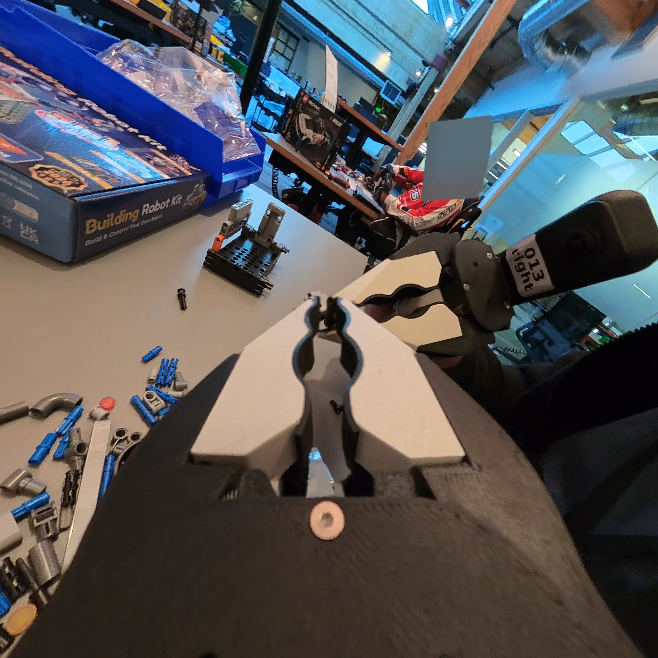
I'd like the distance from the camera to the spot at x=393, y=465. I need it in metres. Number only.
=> 0.064
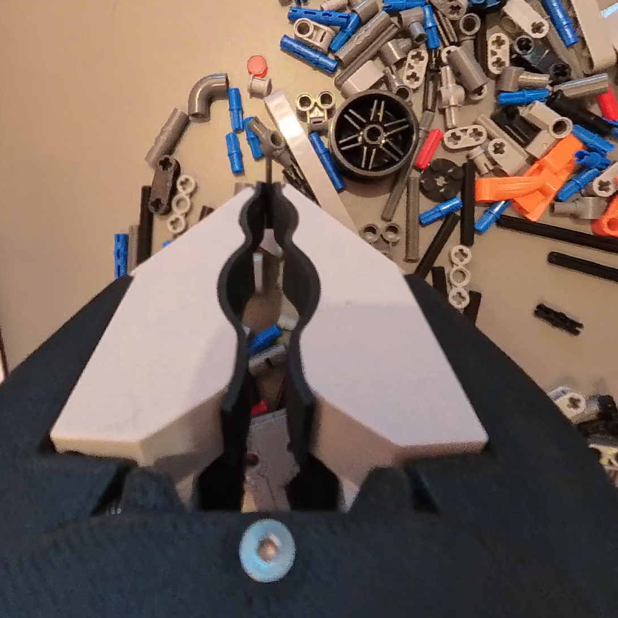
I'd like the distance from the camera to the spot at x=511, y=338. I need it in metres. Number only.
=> 0.181
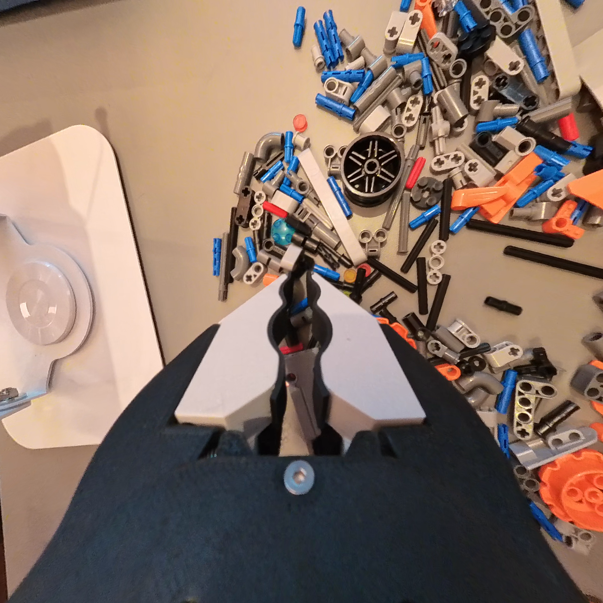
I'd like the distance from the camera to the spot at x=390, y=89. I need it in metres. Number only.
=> 0.131
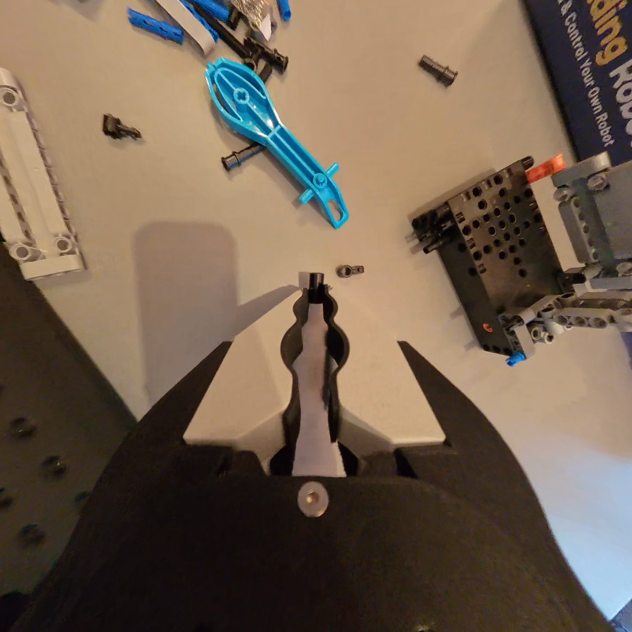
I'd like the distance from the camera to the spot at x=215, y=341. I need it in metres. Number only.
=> 0.148
